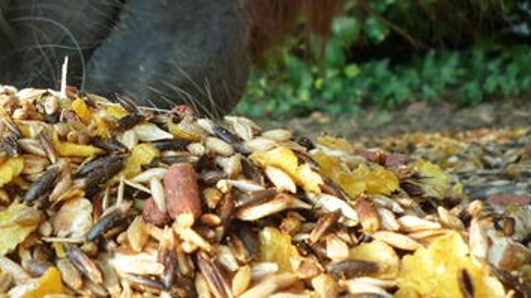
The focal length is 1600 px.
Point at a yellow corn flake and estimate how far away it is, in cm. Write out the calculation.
Pixel: (357, 177)
Edges: (312, 157), (398, 187)
Size in the image = √((398 - 312)² + (187 - 157)²) = 91 px
Real size ≈ 2.1 cm
Distance = focal length · real size / size in the image = 1600 · 2.1 / 91 = 36.9 cm
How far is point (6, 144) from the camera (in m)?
0.362
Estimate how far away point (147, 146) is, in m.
0.362
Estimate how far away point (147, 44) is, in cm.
42.5
